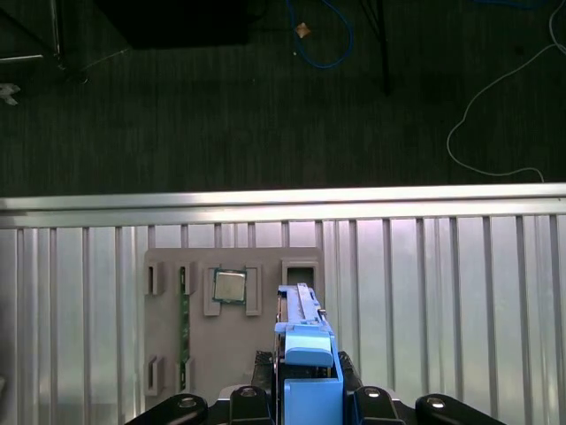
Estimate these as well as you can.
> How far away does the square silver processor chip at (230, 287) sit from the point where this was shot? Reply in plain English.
39.4 cm or so.
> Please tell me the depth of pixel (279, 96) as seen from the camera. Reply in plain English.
123.9 cm, roughly.
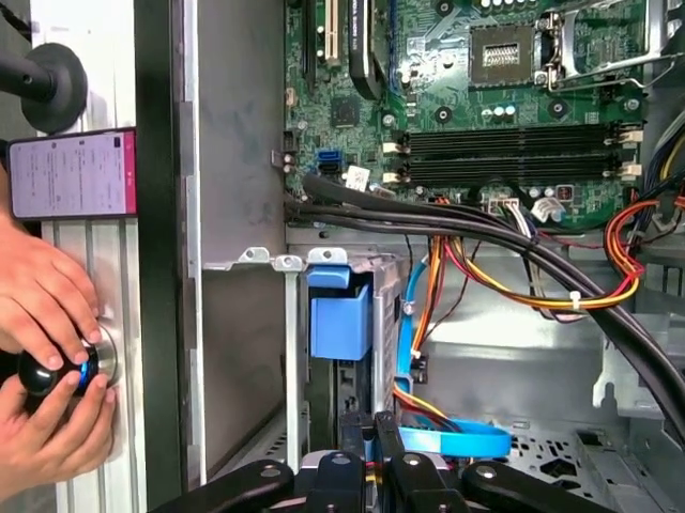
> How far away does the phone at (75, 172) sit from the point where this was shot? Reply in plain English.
39.1 cm or so.
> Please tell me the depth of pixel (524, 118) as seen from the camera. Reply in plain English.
28.6 cm, roughly.
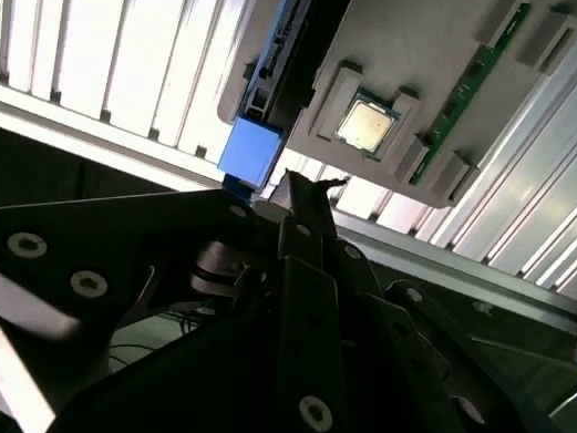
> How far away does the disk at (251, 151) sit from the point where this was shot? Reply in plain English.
19.3 cm or so.
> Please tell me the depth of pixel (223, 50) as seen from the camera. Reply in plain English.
31.7 cm, roughly.
